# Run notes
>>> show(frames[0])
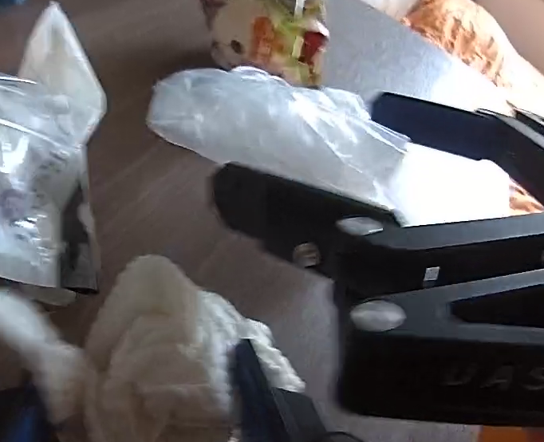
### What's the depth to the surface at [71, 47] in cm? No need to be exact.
It's about 13 centimetres away.

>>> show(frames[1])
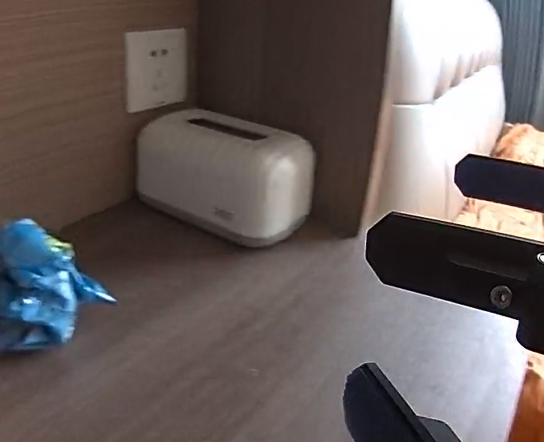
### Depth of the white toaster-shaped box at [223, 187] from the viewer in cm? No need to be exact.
Roughly 45 centimetres.

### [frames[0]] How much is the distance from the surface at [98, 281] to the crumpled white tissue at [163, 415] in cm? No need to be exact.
My estimate is 6 centimetres.

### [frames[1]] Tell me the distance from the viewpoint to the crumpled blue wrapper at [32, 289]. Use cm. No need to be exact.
Looks like 28 centimetres.

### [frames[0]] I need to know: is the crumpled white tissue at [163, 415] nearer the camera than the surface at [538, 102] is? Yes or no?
yes

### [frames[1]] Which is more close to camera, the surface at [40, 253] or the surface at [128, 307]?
The surface at [40, 253] is closer to the camera.

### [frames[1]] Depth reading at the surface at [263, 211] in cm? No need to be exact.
Somewhere near 44 centimetres.

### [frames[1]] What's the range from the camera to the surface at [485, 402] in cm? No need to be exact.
Depth: 32 centimetres.

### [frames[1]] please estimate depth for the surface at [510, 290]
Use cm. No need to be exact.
10 centimetres or so.

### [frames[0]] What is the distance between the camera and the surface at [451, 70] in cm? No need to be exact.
It's 43 centimetres away.

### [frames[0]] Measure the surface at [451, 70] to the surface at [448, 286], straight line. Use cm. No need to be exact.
40 centimetres

